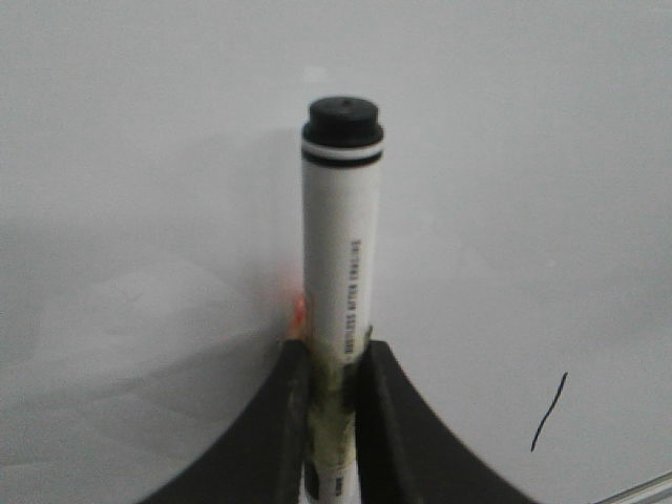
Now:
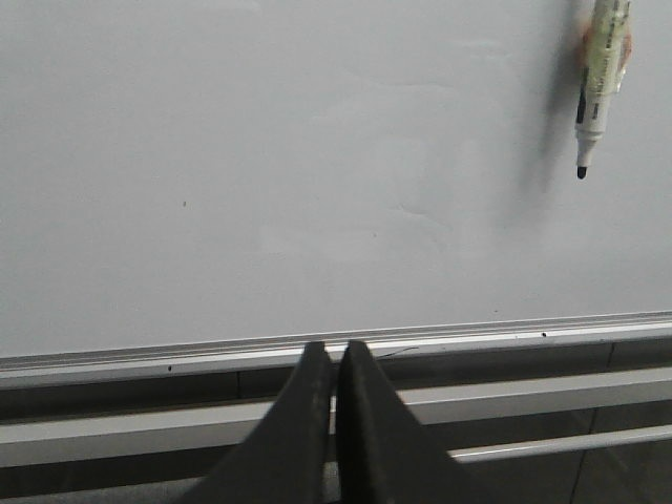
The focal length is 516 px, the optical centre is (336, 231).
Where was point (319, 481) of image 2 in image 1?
on the gripper
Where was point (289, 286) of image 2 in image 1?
out of view
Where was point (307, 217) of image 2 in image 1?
out of view
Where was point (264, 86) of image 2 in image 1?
out of view
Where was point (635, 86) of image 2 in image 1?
hidden
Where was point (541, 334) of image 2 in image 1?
out of view
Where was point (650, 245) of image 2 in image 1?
out of view
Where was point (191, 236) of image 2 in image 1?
out of view
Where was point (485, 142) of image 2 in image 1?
out of view
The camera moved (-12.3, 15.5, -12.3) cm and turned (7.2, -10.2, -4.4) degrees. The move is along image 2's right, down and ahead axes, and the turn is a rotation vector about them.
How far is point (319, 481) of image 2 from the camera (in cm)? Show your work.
In image 1: it moves with the camera, so can't triangulate
Depth ≈ 6.5 cm
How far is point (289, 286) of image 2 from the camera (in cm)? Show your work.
In image 1: out of view, so can't triangulate
Depth ≈ 29.7 cm
